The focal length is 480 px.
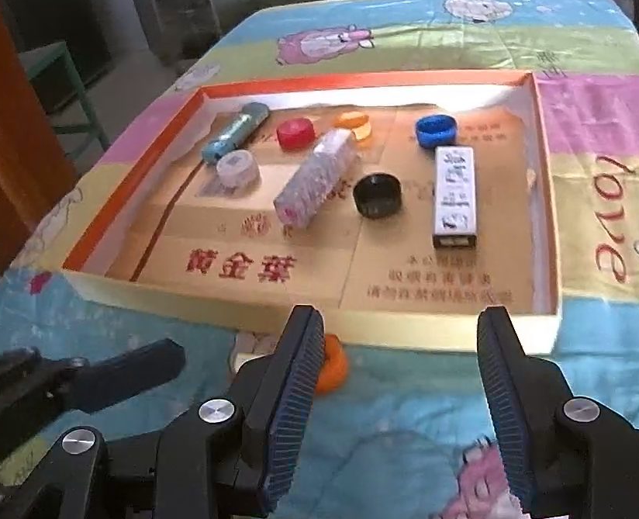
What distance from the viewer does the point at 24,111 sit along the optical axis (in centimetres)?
36.3

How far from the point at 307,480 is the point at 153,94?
7.510 ft

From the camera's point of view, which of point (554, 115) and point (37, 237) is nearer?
point (554, 115)

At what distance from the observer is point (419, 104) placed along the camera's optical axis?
1.227 feet

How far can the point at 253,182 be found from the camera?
1.133ft

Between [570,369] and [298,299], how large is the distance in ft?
0.489

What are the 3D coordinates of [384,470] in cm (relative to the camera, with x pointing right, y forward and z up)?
(2.5, 19.6, -9.3)

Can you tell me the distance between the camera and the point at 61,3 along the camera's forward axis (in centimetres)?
217.2

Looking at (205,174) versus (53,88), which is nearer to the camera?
(205,174)

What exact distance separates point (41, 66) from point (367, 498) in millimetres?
1676

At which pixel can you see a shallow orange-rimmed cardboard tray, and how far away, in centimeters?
(413,335), 22.0 centimeters

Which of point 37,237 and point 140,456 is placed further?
point 37,237

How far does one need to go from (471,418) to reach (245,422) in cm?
14.8

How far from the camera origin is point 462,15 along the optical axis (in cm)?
50.2

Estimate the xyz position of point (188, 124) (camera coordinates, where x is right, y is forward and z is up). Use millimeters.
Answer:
(-121, 412, 118)

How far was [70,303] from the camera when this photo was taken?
0.314 metres

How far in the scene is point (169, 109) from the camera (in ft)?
1.579

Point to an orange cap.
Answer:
(333, 364)

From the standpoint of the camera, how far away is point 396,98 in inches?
14.75
